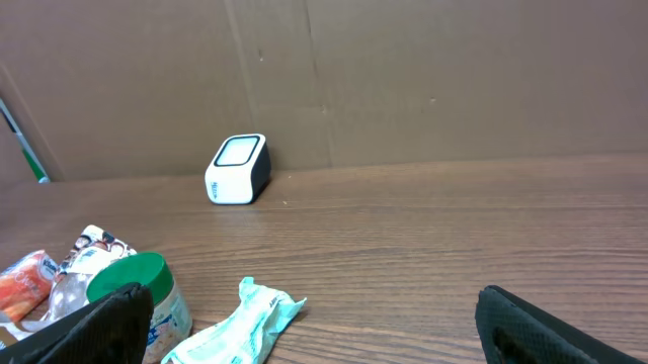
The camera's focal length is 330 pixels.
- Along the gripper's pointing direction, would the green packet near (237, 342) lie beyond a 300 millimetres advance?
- no
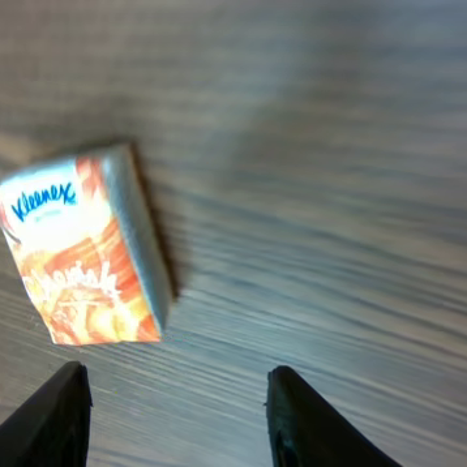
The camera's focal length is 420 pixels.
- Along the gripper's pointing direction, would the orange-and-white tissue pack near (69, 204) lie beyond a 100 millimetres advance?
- no
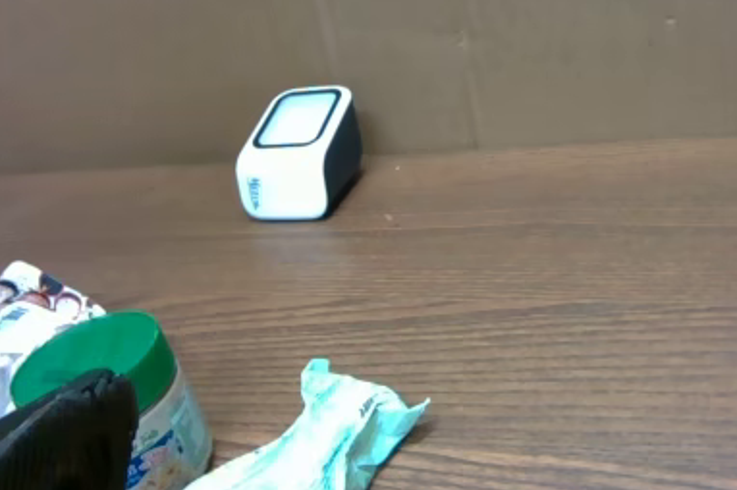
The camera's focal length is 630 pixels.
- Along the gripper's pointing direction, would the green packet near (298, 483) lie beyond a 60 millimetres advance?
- yes
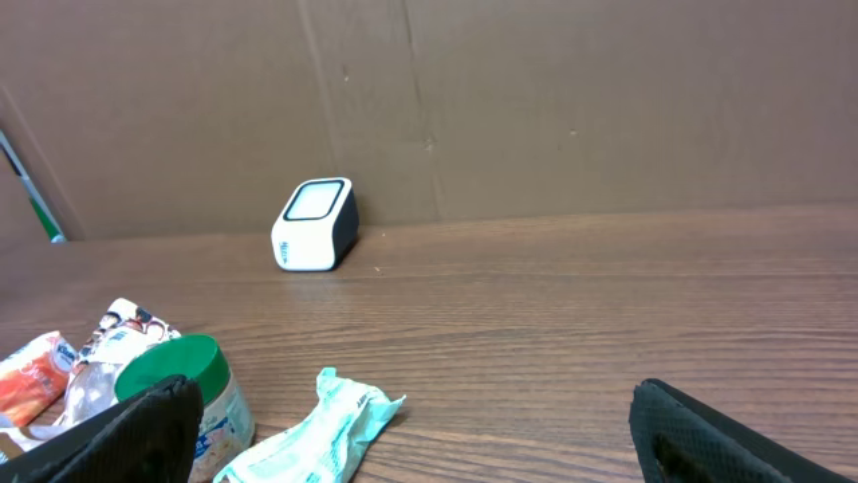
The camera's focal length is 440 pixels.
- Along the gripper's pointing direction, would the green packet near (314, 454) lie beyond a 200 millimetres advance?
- no
